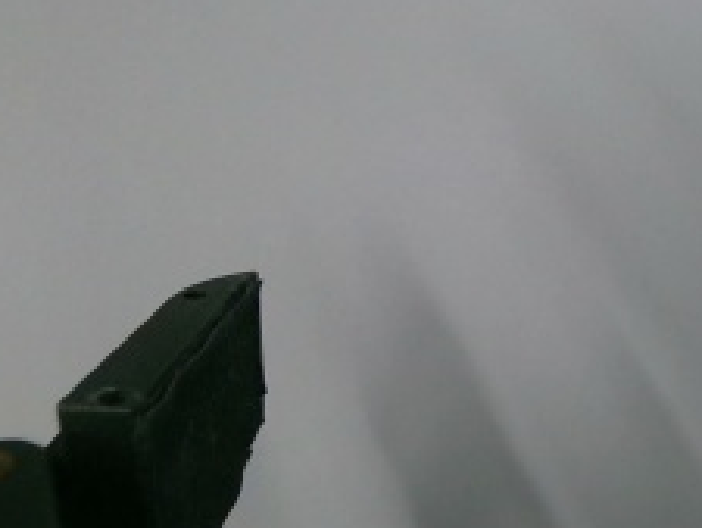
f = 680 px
1. Ranking the surface at column 23, row 82 and the surface at column 497, row 179 by distance from the camera, which comes out farther?
A) the surface at column 23, row 82
B) the surface at column 497, row 179
A) the surface at column 23, row 82
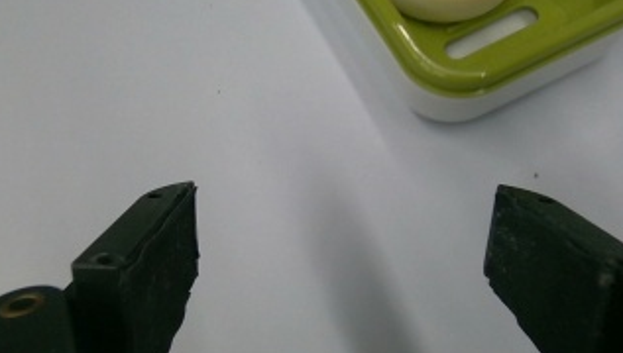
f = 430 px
2. Ranking the surface at column 22, row 151 and the surface at column 372, row 267 by distance from the camera, which comes out farther?
A) the surface at column 372, row 267
B) the surface at column 22, row 151
B) the surface at column 22, row 151
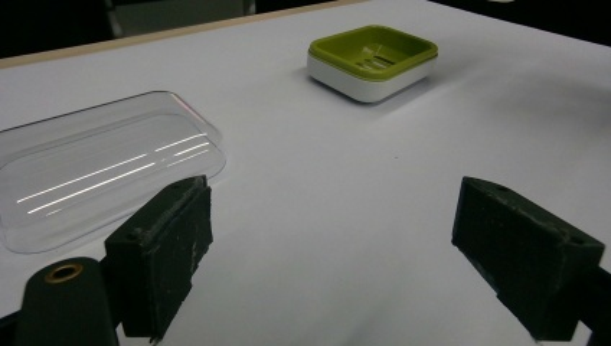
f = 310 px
3. Ranking the surface at column 408, row 219 and the surface at column 353, row 45 by distance from the camera, which comes out farther?
A) the surface at column 353, row 45
B) the surface at column 408, row 219
A) the surface at column 353, row 45
